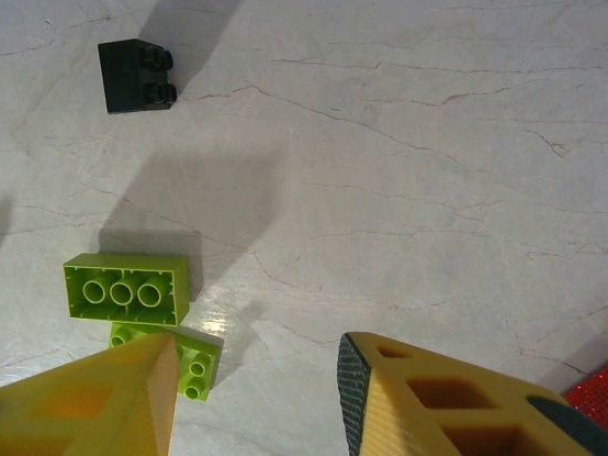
Operator: If this picture were projected onto a screen, which side would the small black cube at pixel (136, 65) be on for the audience in front: left or right?
a) right
b) left
Robot: b) left
Operator: If the wrist turned the camera toward the small black cube at pixel (136, 65), would it be turning right or left?
a) left
b) right
Robot: a) left
